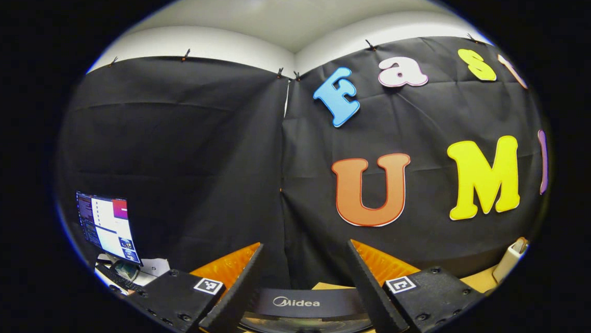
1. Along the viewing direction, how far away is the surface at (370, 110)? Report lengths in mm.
~593 millimetres
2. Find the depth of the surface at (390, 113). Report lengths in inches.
~20.7 inches
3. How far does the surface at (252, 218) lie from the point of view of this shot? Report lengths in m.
~0.703 metres
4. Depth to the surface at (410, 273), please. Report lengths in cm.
~6.3 centimetres
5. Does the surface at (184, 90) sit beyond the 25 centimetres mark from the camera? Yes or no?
yes
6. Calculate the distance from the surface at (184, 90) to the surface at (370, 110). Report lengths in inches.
~33.2 inches
